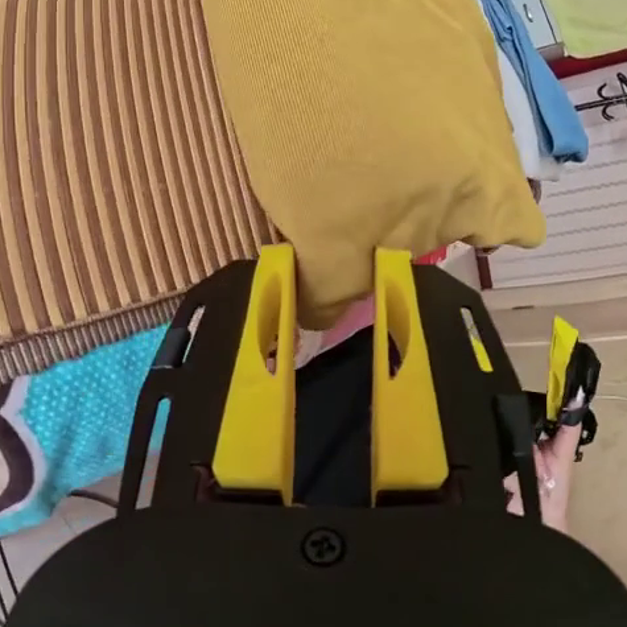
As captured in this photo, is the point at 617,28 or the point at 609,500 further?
the point at 617,28

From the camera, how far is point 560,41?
1.262 meters

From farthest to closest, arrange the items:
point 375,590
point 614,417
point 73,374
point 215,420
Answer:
1. point 614,417
2. point 73,374
3. point 215,420
4. point 375,590

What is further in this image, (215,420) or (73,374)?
(73,374)

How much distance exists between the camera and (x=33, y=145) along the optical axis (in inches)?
3.42

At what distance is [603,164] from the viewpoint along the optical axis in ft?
5.447

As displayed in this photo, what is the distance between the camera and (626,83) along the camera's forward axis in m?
1.308

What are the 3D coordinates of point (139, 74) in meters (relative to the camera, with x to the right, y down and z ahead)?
(-0.068, -0.086, 0.113)

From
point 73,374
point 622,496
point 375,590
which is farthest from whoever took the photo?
point 622,496

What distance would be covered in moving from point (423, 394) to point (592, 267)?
2576 millimetres

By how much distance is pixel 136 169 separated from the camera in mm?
115

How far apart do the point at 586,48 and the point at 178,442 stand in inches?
89.82

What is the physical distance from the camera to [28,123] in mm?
85

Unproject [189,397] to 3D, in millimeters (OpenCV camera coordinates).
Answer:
(-27, 19, 79)

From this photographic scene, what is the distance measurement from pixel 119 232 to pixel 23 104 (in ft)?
0.172

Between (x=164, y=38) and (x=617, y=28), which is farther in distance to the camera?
(x=617, y=28)

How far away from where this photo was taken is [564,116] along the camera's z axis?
41.7 cm

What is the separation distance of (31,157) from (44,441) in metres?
0.083

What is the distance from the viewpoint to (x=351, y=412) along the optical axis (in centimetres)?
32.3

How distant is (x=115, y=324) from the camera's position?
0.109 meters

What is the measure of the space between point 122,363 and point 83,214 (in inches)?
1.88

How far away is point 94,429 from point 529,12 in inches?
87.70

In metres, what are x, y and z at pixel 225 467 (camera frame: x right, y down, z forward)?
(-0.017, 0.030, 0.068)
